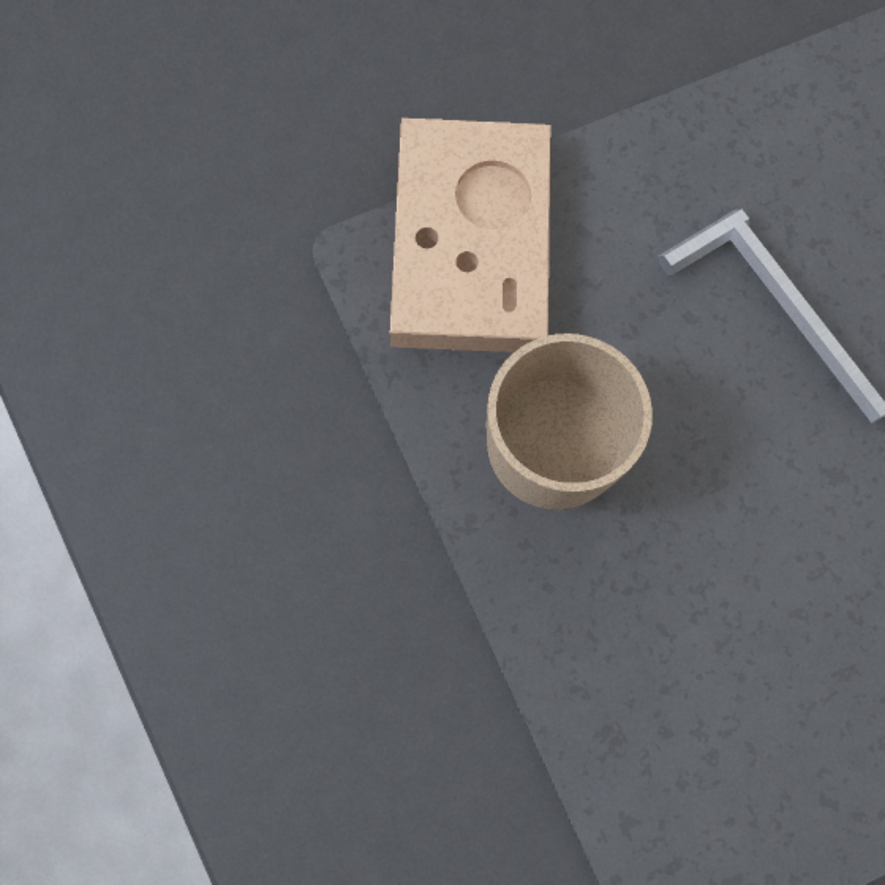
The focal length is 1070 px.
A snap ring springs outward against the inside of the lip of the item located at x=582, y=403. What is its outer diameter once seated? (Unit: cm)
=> Roughly 4 centimetres
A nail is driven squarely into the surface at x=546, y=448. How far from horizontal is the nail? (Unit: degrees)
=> Roughly 90 deg
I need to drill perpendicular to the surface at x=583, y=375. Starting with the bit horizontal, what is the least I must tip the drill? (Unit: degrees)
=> Roughly 4 deg
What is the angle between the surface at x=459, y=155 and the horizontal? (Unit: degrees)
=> Roughly 0 deg
